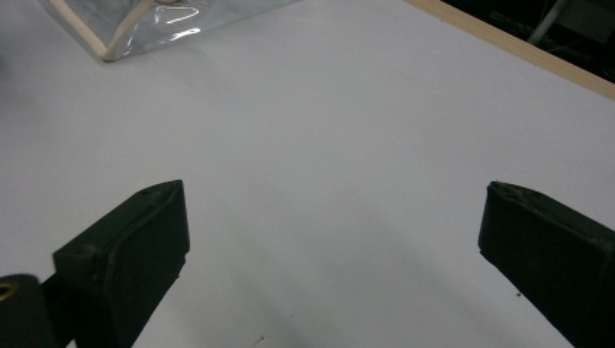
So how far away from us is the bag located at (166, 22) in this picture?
about 31.5 centimetres
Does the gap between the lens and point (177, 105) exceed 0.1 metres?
yes
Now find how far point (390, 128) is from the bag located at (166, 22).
about 24.7 centimetres
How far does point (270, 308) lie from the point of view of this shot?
about 16.4 centimetres
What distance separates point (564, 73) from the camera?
about 37.0 centimetres
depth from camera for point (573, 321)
about 6.6 centimetres
